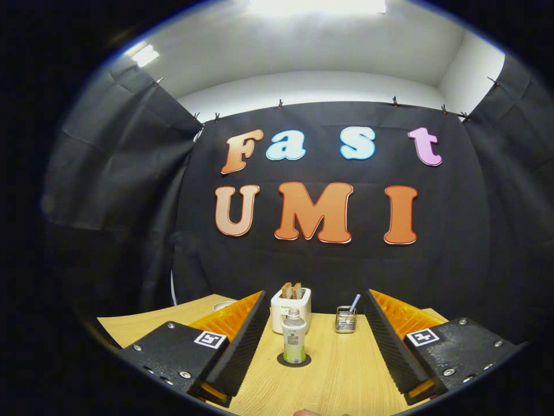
What depth does the camera see the point at (x=366, y=237) at?
1. 118.3 cm 2. 71.0 cm
Answer: 2
Verify: the white toaster at (x=285, y=304) has smaller depth from the camera than the point at (x=355, y=279).
1. Yes 2. No
Answer: 1
How far away does the point at (x=213, y=127) sit from the point where this was shot?
1. 568.1 cm 2. 138.7 cm 3. 221.9 cm 4. 355.1 cm
Answer: 2
Checking: how far is the point at (x=418, y=179) from my camera right now?
1. 149.9 cm 2. 68.6 cm
Answer: 2
please estimate depth for the point at (x=206, y=263)
1. 101.9 cm 2. 22.2 cm 3. 36.9 cm 4. 61.3 cm
Answer: 1
need distance the point at (x=366, y=237) to the white toaster at (x=285, y=304)
1. 44.8 cm 2. 84.9 cm
Answer: 1
Which is farther from the spot the photo was taken from, the point at (x=298, y=133) or the point at (x=187, y=215)?
1. the point at (x=187, y=215) 2. the point at (x=298, y=133)
Answer: 1
